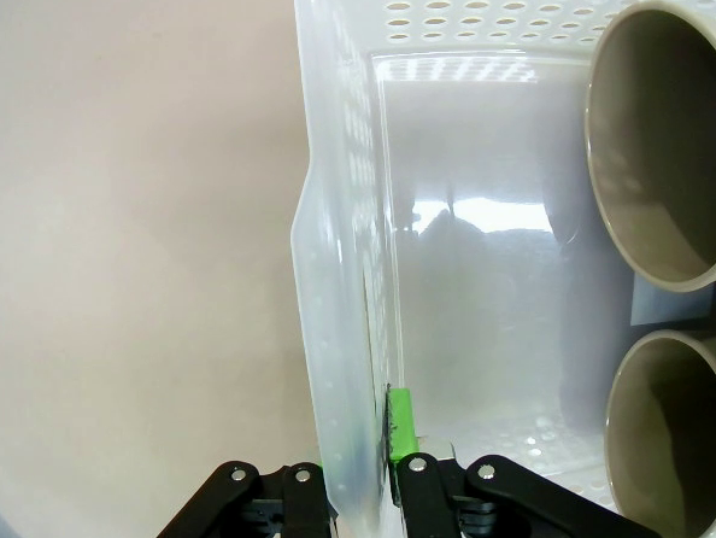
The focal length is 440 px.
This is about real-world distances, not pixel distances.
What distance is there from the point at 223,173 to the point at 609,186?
0.154 m

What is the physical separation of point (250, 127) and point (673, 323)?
0.683 ft

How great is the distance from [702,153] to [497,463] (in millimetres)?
135

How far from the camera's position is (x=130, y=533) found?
0.800 ft

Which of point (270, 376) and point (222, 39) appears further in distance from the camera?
point (270, 376)

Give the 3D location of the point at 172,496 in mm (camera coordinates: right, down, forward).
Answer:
(-114, 138, 226)

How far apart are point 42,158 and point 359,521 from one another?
22.7 centimetres

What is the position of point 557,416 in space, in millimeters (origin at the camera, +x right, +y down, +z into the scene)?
(91, 67, 177)

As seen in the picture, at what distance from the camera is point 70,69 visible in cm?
17.3

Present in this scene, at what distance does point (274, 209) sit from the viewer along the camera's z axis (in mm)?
178

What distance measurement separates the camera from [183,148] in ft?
0.577

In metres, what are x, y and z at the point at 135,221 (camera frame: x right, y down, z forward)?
(-0.104, -0.023, 0.186)

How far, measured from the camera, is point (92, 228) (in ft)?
0.624

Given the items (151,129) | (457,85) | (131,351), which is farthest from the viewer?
(131,351)

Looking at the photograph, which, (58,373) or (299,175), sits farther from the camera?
(58,373)

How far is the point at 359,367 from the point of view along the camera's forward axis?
0.096 metres

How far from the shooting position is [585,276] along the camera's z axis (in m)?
0.164

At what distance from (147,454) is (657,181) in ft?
0.944

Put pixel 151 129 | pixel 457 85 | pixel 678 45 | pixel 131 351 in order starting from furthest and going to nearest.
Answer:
pixel 131 351 → pixel 151 129 → pixel 457 85 → pixel 678 45

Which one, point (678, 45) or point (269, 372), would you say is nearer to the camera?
point (678, 45)

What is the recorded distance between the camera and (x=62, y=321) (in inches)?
8.13

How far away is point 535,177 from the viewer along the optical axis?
0.159m

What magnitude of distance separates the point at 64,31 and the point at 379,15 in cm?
17.5
